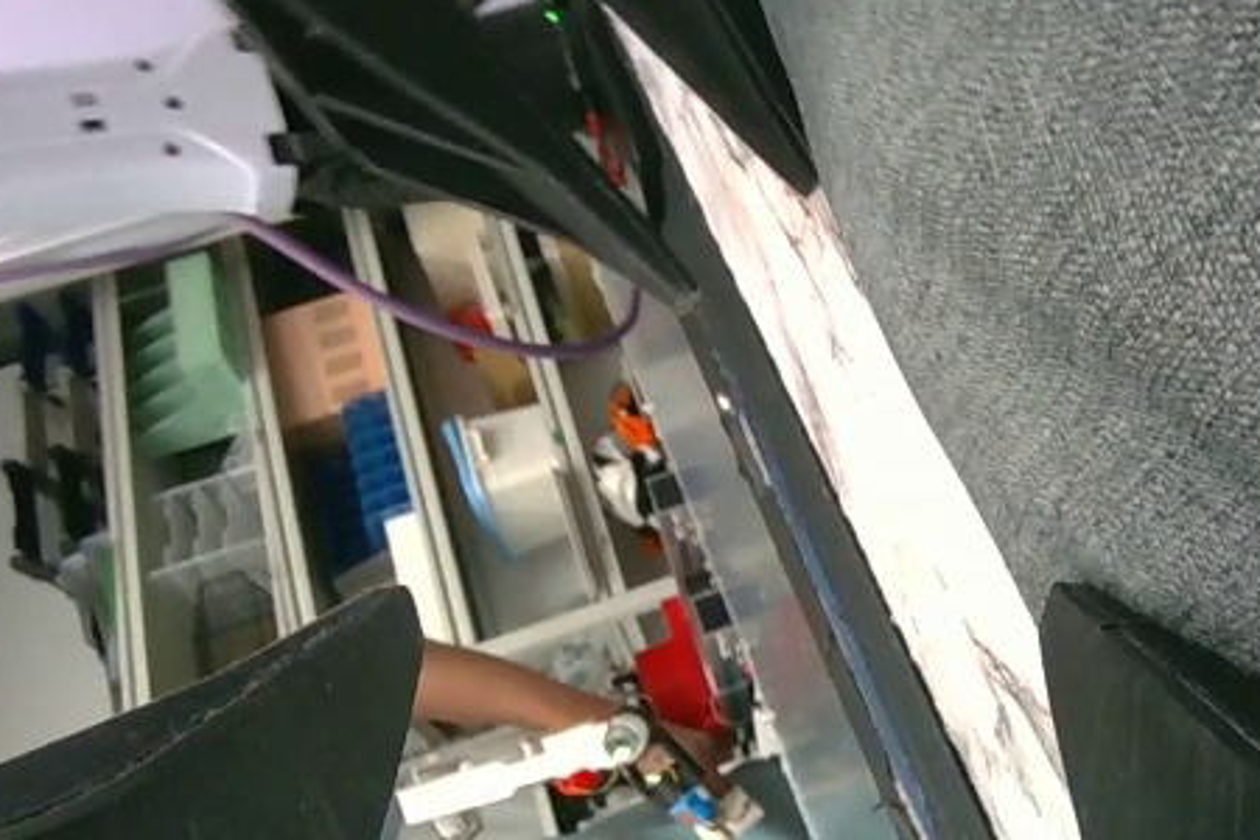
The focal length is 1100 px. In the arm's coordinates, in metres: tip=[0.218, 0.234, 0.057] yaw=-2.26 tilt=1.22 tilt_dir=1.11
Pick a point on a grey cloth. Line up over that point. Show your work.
Grey cloth: pixel (1227, 107)
Where the gripper would land: (1027, 501)
Gap right in the image ≈ 0.003 m
Gap up in the image ≈ 0.076 m
Image right, in the arm's axes = (cos(yaw), sin(yaw)) = (cos(-2.26), sin(-2.26)) = (-0.636, -0.772)
Image up, in the arm's axes = (-sin(yaw), cos(yaw)) = (0.772, -0.636)
Move = gap right × image right + gap up × image up = 0.003 × (-0.636, -0.772) + 0.076 × (0.772, -0.636) = (0.057, -0.051) m
Goal = tip + move = (0.218, 0.234) + (0.057, -0.051) = (0.275, 0.183) m
Length of the move = √(0.057² + (-0.051)²) = 0.076 m
Already lined up (within 0.02 m)? 0.076 ≥ 0.02, so no
